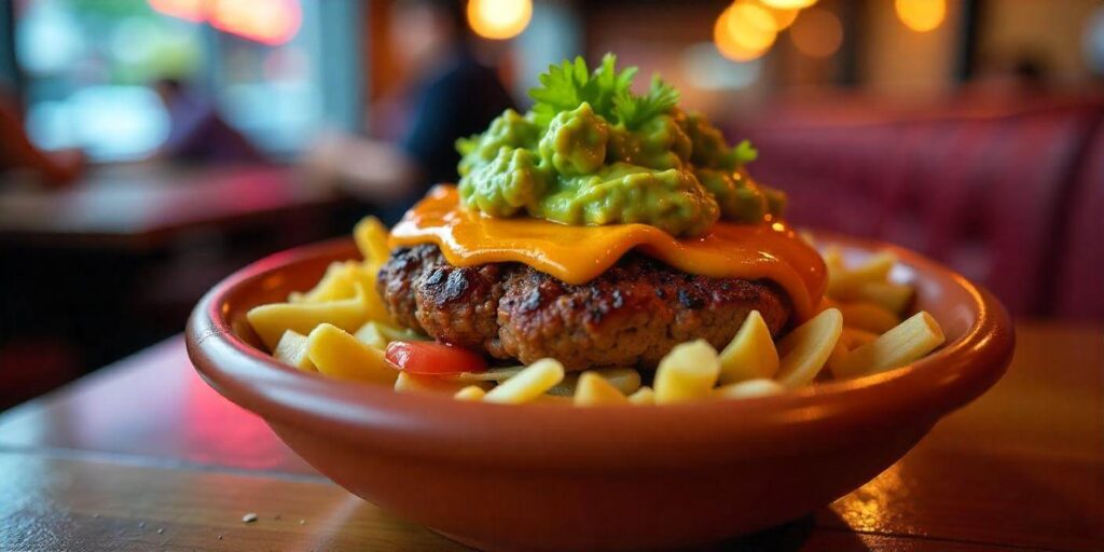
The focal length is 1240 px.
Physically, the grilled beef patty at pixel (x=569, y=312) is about 101 mm in length.
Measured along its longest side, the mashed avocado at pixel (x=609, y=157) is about 90 mm.
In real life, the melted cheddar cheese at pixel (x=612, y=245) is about 112 mm long.
